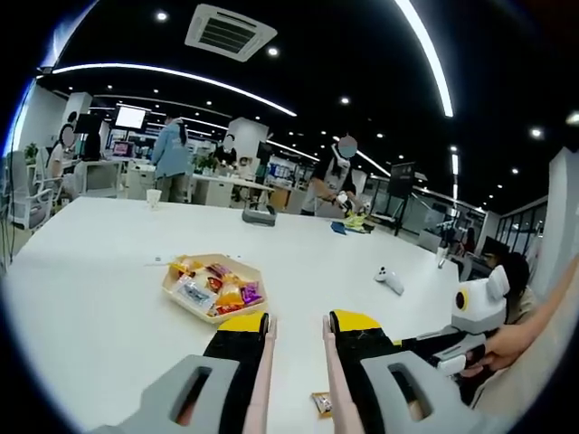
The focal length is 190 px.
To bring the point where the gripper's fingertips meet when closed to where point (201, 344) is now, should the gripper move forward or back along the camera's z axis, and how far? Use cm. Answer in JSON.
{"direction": "forward", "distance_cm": 8.5}

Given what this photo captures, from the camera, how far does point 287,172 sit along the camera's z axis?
5555 millimetres

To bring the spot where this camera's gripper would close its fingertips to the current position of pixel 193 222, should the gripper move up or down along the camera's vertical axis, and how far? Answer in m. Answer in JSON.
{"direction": "up", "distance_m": 0.050}

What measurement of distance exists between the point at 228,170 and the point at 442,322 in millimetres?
3964

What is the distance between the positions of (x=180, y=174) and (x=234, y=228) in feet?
5.459

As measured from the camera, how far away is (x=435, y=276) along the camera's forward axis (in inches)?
30.61

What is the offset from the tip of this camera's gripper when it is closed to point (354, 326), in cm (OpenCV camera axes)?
(3.1, 0.1, -4.3)

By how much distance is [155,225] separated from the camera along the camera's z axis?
53.0 cm

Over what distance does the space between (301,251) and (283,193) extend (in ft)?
13.656

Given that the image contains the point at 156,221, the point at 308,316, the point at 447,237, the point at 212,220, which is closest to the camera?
the point at 308,316

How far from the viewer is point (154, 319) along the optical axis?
0.694 ft

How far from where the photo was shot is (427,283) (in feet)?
2.153

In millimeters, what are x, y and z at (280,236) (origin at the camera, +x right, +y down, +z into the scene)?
(-66, 58, 817)

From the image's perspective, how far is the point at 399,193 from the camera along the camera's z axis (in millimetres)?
1842

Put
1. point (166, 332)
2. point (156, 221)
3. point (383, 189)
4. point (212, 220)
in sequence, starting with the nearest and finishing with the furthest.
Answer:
point (166, 332), point (156, 221), point (212, 220), point (383, 189)

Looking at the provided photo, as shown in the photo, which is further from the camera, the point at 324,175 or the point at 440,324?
the point at 324,175

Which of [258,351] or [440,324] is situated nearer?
[258,351]

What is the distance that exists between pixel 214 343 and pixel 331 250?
75.5cm

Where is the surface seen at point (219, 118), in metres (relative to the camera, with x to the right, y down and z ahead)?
(-2.335, -3.200, 4.926)

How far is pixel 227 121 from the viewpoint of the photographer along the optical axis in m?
5.072

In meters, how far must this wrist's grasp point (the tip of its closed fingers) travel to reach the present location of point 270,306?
0.260

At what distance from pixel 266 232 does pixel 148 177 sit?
2165mm

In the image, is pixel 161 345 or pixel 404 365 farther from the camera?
pixel 161 345

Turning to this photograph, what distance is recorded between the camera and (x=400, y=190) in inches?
71.76

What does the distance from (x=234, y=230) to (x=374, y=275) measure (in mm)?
560

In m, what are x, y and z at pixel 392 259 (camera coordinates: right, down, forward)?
(0.503, 0.193, 0.891)

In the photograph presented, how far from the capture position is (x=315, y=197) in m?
1.696
